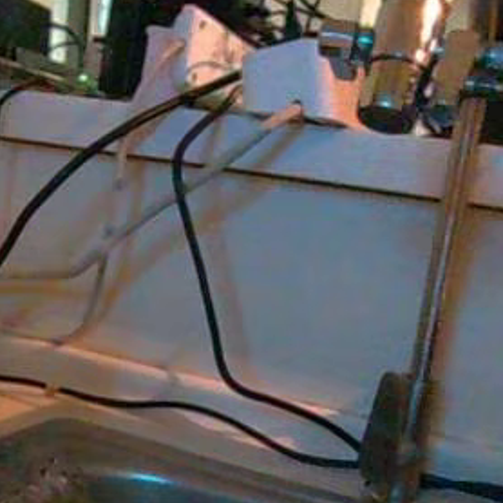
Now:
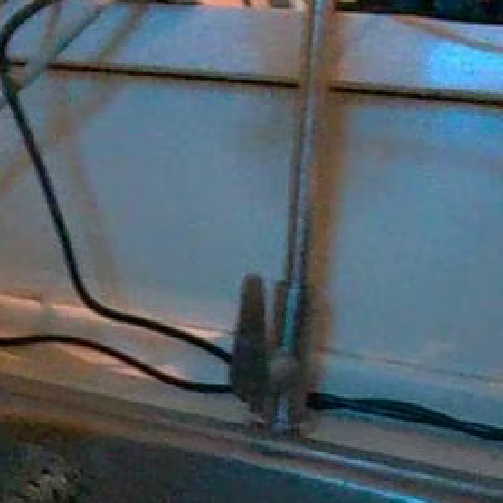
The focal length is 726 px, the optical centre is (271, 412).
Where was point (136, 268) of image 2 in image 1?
[265, 348]
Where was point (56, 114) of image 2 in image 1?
[208, 209]
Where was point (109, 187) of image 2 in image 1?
[249, 275]
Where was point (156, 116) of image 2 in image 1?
[300, 217]
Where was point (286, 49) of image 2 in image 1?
[429, 169]
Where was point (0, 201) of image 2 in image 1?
[144, 280]
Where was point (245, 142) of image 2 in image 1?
[381, 245]
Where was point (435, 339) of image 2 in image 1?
out of view
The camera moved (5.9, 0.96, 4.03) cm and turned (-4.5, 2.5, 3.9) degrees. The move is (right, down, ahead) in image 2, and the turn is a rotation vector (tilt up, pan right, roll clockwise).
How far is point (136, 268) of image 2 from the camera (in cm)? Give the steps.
Same point in image 1: (265, 348)
Lens distortion: small
With the camera's turn undone = (265, 348) rotated by (4.5, -2.5, -3.9) degrees = (227, 292)
Disparity in x = 227 - 136 = 91 px
Pixels from centre = 227 - 271 = -44 px
Depth = (focal length * move right - pixels from centre * move ahead) / disparity = (726 * 5.9 - (-44) * 4.03) / 91 = (4283.4 - (-177.32)) / 91 = 4460.72 / 91 = 49.0 cm
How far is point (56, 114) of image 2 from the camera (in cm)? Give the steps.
Same point in image 1: (208, 209)
Lens distortion: small
With the camera's turn undone = (208, 209) rotated by (4.5, -2.5, -3.9) degrees = (158, 151)
Disparity in x = 158 - 56 = 102 px
Pixels from centre = 158 - 271 = -113 px
Depth = (focal length * move right - pixels from centre * move ahead) / disparity = (726 * 5.9 - (-113) * 4.03) / 102 = (4283.4 - (-455.39)) / 102 = 4738.79 / 102 = 46.5 cm
